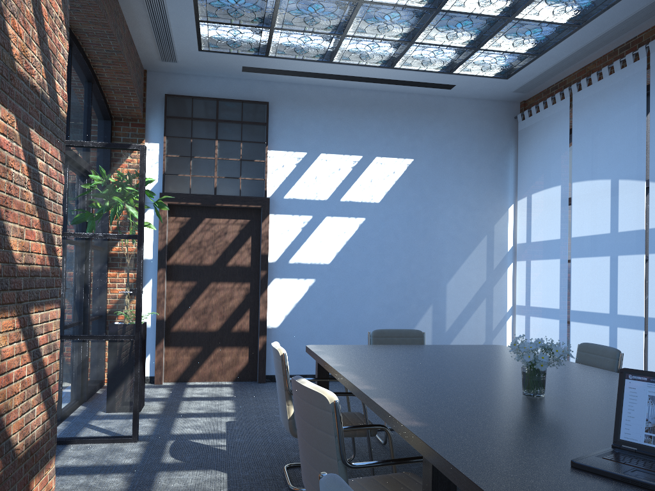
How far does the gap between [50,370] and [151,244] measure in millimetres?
3965

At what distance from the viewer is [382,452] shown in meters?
4.53

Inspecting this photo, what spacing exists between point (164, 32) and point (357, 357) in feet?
14.1

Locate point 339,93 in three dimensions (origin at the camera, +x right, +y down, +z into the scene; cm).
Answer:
(16, -238, 773)

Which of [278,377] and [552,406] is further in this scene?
[278,377]

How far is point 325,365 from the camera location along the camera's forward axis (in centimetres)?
387

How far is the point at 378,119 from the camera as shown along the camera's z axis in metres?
7.83

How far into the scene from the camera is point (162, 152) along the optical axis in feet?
23.9

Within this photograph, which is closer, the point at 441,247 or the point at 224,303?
the point at 224,303

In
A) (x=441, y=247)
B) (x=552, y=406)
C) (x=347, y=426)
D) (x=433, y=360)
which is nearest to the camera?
(x=552, y=406)

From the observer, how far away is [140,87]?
6.95 metres

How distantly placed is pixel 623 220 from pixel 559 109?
1.91 meters

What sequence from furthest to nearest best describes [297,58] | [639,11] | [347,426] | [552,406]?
[297,58], [639,11], [347,426], [552,406]

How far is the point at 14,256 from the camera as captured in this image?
2.80 metres

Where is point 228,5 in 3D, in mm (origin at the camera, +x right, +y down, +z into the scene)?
(-966, -2553, 5506)

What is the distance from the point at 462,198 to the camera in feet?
26.4

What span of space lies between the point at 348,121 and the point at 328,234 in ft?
5.16

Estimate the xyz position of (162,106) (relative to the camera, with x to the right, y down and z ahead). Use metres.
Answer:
(-2.12, -2.09, 7.31)

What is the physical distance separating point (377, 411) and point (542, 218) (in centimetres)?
566

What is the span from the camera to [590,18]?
562 cm

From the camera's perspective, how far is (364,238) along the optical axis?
25.5 feet

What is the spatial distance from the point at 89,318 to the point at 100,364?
388mm

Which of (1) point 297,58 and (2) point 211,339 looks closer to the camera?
(1) point 297,58
